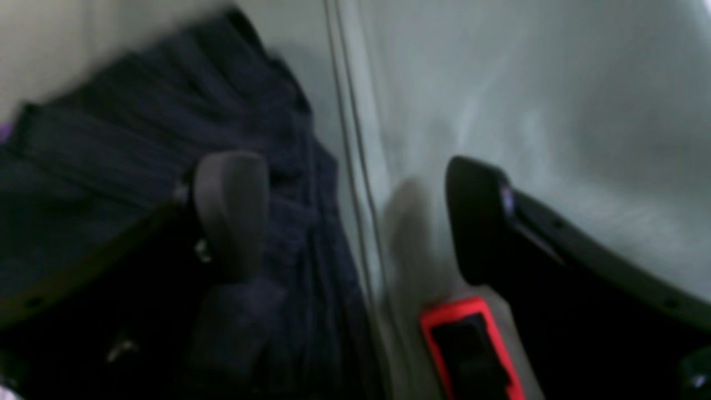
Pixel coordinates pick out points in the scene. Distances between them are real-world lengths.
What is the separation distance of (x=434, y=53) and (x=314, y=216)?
0.305 ft

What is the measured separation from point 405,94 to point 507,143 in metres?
0.050

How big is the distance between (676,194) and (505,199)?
107mm

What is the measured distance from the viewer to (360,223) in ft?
0.453

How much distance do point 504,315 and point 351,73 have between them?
0.415ft

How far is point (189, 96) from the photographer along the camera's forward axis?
0.120 meters

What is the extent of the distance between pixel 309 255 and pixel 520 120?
0.360ft

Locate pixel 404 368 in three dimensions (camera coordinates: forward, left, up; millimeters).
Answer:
(132, -21, -73)

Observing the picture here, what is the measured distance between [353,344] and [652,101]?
0.163 meters

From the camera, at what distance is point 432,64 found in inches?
5.48

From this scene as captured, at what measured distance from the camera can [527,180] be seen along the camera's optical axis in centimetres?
13.0

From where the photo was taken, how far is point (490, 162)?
0.133 meters

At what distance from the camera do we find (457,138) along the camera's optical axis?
0.135 meters

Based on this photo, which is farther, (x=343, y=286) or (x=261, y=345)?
(x=343, y=286)

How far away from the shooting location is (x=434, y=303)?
13.2cm

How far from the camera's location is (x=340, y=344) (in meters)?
0.131

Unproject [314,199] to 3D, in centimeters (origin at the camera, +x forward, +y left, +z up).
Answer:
(13.7, 1.9, 0.0)

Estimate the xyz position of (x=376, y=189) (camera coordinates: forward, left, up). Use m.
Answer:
(0.138, -0.009, 0.005)

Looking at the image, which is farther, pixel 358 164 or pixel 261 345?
pixel 358 164

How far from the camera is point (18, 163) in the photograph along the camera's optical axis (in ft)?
0.406
